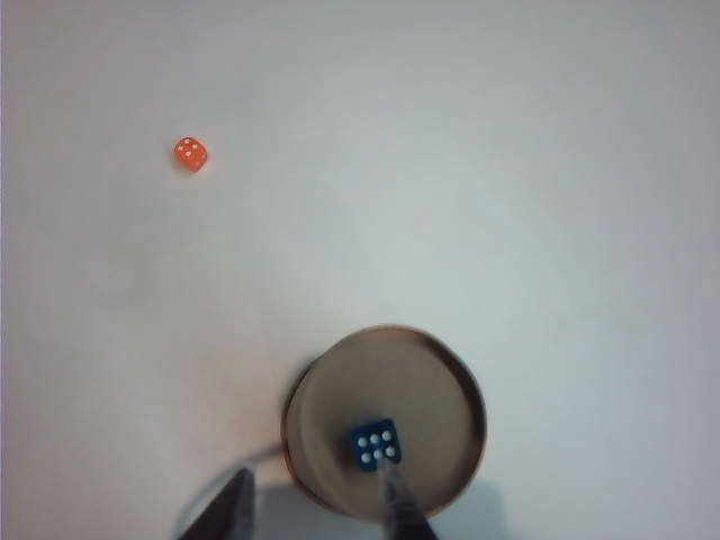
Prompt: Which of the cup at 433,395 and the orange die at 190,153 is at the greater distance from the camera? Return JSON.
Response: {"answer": "orange die"}

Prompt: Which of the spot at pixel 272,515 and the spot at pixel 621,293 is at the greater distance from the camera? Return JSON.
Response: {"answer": "spot at pixel 621,293"}

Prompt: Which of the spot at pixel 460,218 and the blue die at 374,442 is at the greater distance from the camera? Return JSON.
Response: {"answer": "spot at pixel 460,218"}

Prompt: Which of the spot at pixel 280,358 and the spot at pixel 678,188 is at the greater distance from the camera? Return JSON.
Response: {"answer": "spot at pixel 678,188"}

